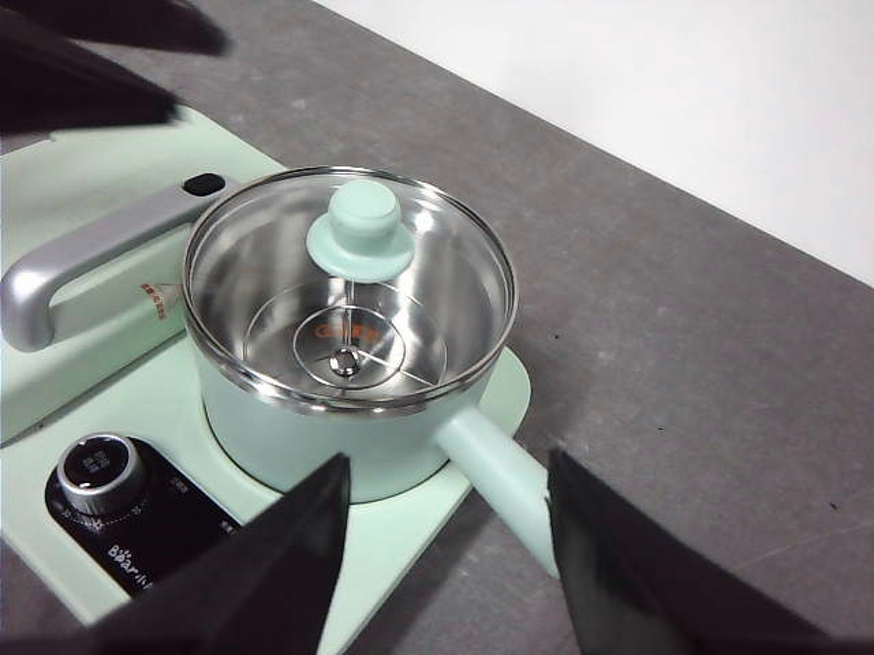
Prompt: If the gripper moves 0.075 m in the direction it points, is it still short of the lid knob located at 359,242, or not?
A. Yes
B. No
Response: A

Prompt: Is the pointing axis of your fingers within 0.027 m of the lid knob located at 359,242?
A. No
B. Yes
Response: A

